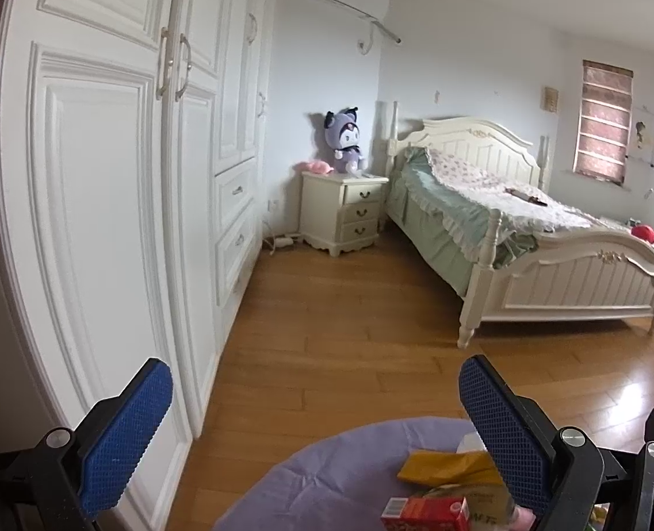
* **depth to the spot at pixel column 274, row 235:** 2.76 m
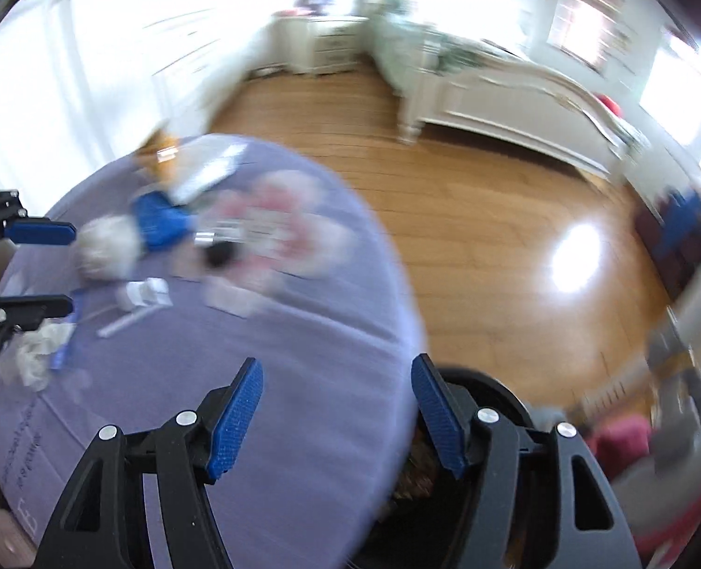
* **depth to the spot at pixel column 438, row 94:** 1.14 m
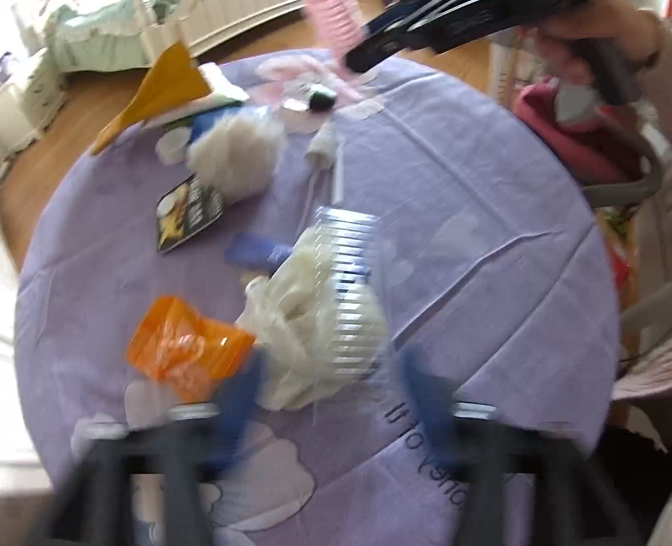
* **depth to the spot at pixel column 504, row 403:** 0.16 m
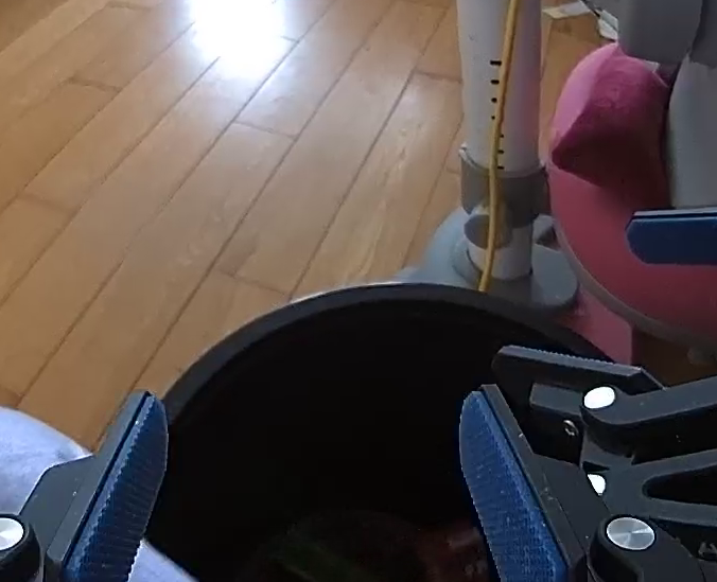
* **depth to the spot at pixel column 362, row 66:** 1.22 m
